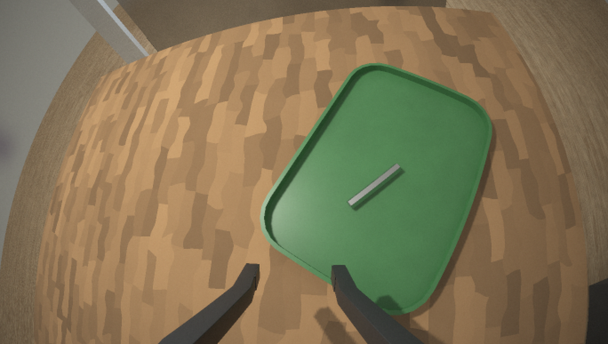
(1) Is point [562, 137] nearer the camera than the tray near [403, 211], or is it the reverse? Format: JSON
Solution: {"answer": "tray near [403, 211]"}
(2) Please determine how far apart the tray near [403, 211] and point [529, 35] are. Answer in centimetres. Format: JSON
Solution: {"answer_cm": 225.7}
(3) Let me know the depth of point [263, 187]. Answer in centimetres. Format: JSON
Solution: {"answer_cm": 25.4}
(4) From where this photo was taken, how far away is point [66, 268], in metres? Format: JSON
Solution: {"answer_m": 0.268}
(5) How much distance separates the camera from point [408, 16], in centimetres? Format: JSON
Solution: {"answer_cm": 31.7}
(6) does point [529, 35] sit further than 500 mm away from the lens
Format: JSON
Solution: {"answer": true}
